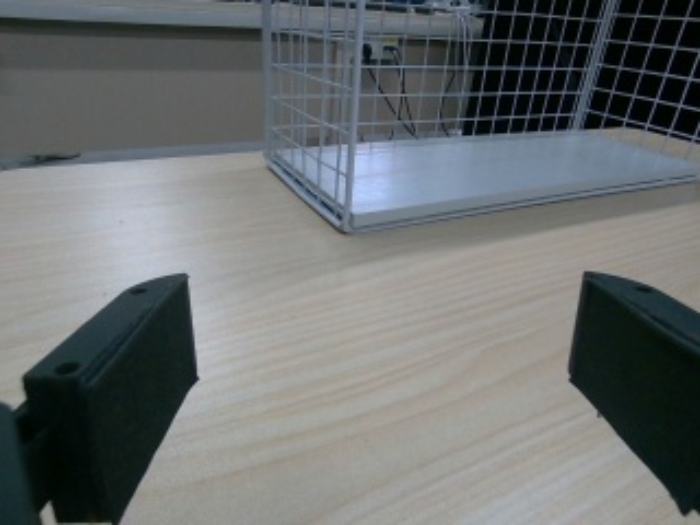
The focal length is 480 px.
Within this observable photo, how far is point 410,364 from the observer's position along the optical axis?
199 mm

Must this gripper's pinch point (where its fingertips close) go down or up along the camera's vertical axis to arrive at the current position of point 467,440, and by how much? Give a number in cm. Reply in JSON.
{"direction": "down", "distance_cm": 5.5}

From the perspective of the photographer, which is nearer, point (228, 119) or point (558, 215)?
point (558, 215)

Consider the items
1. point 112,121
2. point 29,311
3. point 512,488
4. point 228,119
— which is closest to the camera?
point 512,488

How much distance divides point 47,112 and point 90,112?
11.0 centimetres

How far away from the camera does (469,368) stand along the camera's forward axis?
19.9 centimetres

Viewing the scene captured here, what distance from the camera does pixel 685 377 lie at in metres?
0.073

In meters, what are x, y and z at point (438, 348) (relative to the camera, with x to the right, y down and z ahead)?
(0.039, 0.038, 0.210)

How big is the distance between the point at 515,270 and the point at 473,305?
5.3 centimetres

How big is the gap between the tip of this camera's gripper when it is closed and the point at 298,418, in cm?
7.8

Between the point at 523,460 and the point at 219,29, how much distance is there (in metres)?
1.528

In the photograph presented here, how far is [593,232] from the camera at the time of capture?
13.38 inches

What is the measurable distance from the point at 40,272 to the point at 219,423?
147mm

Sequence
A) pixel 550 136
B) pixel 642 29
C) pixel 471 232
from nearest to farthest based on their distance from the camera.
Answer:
pixel 471 232
pixel 550 136
pixel 642 29

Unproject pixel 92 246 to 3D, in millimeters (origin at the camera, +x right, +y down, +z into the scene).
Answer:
(-148, -9, 270)

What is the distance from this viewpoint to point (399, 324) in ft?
0.732

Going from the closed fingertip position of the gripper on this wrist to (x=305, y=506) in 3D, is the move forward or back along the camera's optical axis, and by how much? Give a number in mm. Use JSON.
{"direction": "forward", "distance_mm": 26}

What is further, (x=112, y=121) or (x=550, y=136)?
(x=112, y=121)

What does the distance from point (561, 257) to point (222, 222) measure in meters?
0.218

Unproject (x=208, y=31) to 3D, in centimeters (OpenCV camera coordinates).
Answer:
(-41.8, -68.4, 139.7)

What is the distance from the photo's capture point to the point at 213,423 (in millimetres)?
164

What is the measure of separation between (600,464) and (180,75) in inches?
60.20

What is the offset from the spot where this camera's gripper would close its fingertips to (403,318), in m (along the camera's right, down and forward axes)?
(0.017, 0.019, 0.114)

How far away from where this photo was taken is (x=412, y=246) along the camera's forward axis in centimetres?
29.9

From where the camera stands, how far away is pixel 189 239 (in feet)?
0.939

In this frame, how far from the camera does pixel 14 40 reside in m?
1.208
